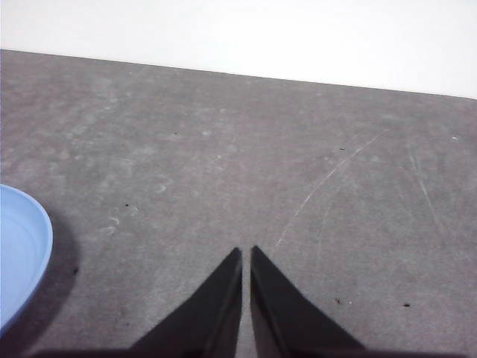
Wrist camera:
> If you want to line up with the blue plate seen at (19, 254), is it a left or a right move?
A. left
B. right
A. left
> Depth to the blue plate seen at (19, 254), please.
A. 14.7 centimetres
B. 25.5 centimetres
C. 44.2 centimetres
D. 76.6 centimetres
B. 25.5 centimetres
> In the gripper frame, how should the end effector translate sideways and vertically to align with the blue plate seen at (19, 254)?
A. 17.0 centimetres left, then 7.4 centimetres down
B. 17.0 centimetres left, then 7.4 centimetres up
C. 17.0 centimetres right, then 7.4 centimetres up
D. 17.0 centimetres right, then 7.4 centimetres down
A. 17.0 centimetres left, then 7.4 centimetres down
